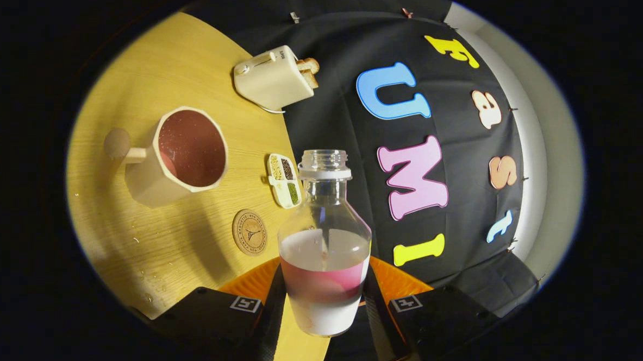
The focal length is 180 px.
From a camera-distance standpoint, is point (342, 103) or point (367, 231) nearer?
point (367, 231)

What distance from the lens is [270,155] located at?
0.437m

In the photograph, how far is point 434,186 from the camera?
2.196 ft

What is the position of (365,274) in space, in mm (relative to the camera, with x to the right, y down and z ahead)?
(30, 74, 104)

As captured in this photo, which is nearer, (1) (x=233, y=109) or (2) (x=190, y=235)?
(2) (x=190, y=235)

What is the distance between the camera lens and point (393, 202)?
0.704 metres

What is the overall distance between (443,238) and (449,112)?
70.8cm

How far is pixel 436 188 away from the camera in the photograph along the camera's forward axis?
0.669m

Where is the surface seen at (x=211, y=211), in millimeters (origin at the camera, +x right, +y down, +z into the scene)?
(-165, 53, 226)

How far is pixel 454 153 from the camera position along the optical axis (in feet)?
2.080

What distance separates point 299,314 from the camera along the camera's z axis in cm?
10.7

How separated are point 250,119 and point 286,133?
0.243m

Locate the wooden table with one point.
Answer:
[139,78]

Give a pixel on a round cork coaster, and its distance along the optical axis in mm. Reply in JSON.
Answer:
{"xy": [249, 232], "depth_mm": 276}

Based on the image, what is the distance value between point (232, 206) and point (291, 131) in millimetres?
527

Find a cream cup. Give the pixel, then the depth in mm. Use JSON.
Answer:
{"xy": [185, 155], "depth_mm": 153}

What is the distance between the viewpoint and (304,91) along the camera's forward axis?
0.449 metres

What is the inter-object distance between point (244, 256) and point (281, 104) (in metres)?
0.477

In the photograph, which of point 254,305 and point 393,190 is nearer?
point 254,305

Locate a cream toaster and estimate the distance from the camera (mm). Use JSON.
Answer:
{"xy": [273, 78], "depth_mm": 344}

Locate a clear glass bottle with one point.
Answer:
(324,236)

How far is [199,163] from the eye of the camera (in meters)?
0.153
